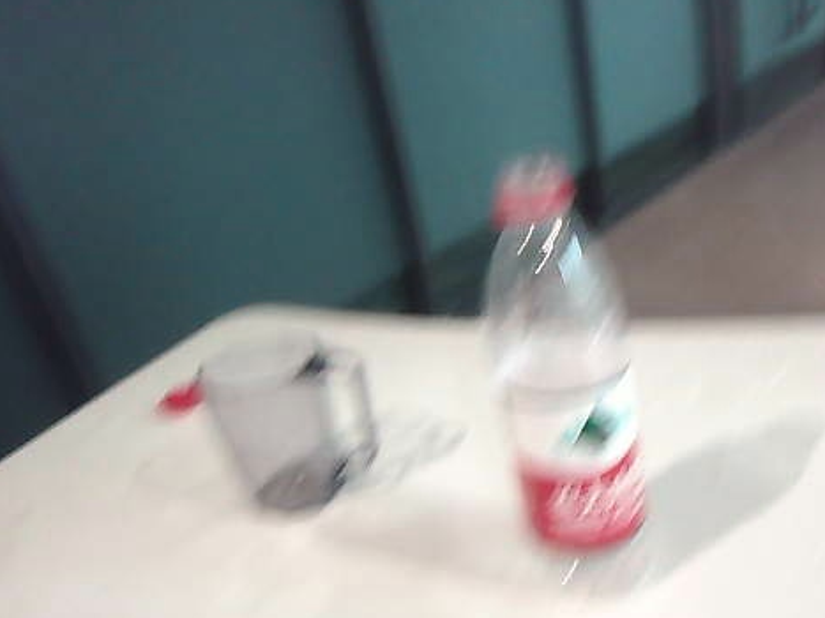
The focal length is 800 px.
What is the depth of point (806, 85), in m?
3.969
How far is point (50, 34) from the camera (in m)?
1.396
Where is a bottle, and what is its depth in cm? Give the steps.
Location: (555, 309)
Edges: (494, 363), (621, 342)
Span in pixels = √((621 − 494)² + (363 − 342)²) = 129 px
Actual span ≈ 5.8 cm
Depth = focal length × actual span ÷ span in pixels = 800 × 5.8 ÷ 129 = 36.0 cm
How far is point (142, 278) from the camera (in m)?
1.617
